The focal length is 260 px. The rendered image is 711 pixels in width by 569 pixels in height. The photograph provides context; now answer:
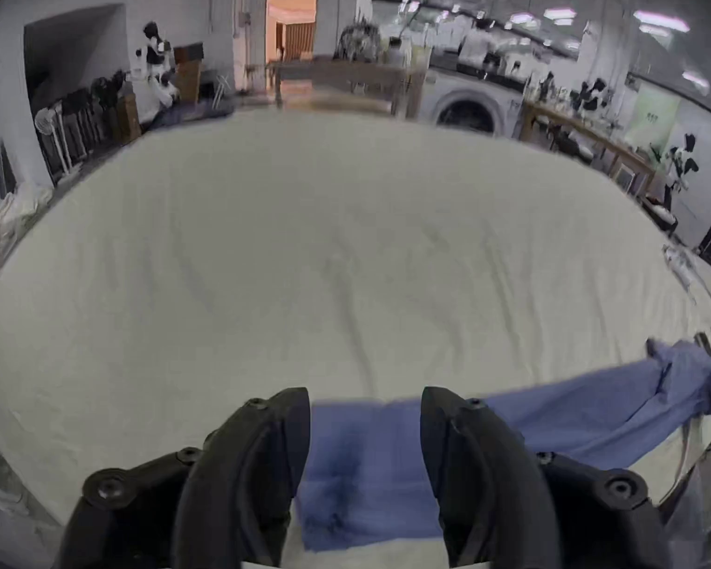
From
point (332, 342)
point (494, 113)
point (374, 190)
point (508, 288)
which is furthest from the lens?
point (494, 113)

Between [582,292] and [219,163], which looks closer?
[582,292]

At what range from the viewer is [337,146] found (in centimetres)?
56.5

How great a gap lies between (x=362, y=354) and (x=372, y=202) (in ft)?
0.840

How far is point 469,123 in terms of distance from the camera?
125.6 centimetres

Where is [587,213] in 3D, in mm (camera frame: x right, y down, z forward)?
(618, -183, 509)

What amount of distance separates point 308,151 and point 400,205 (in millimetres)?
272

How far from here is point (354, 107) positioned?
4.728 feet

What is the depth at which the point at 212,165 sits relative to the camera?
0.461 m

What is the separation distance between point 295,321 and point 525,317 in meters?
0.272

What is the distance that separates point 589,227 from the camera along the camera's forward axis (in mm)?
458

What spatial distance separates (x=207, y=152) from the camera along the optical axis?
0.507 m

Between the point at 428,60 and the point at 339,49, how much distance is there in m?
0.566

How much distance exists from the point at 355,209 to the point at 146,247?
316 millimetres

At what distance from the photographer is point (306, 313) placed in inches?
10.44

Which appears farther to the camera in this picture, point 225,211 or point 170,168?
point 170,168

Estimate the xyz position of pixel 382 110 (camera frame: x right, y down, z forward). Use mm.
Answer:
(165, -1092, 1429)

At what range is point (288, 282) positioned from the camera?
0.942 ft

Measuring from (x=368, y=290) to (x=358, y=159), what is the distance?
1.153 ft

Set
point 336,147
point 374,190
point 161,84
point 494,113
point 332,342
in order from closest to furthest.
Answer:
point 332,342 → point 374,190 → point 336,147 → point 494,113 → point 161,84

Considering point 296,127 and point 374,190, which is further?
point 296,127

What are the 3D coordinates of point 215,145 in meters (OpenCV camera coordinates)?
(-0.349, -0.339, 0.538)

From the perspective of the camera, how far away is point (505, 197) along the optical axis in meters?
0.481
